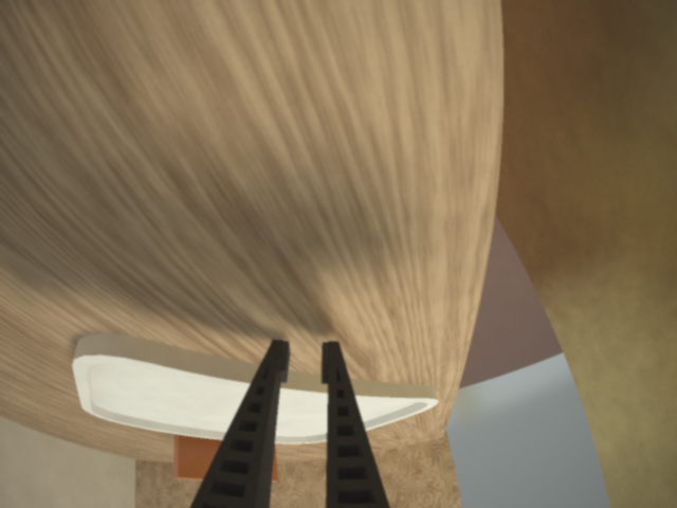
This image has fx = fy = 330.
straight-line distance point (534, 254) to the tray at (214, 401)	82cm
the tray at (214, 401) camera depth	18cm
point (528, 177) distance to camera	68cm
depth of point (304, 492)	63cm
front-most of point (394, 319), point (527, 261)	point (394, 319)
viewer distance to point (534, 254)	75cm
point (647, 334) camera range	34cm
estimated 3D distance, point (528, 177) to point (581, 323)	36cm
